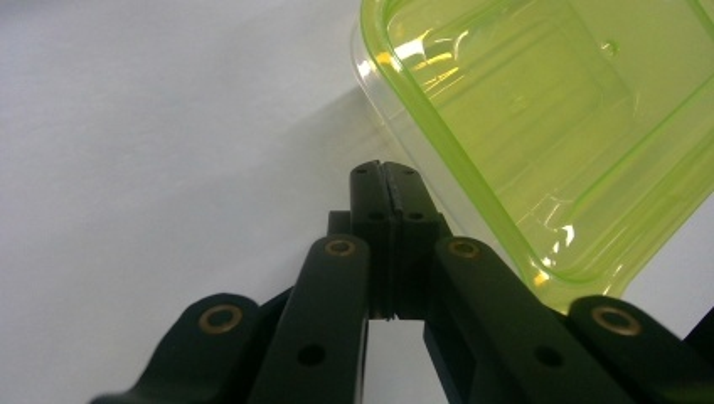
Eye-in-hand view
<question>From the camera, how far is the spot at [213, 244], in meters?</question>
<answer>0.124 m.</answer>
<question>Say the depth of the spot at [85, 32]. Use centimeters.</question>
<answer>12.3 cm.</answer>
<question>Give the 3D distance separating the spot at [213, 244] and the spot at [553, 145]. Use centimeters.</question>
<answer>14.9 cm.</answer>
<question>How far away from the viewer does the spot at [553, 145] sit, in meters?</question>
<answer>0.164 m.</answer>
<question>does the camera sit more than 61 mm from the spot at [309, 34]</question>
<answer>Yes.</answer>
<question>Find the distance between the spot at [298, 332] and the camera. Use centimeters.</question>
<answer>5.5 cm.</answer>
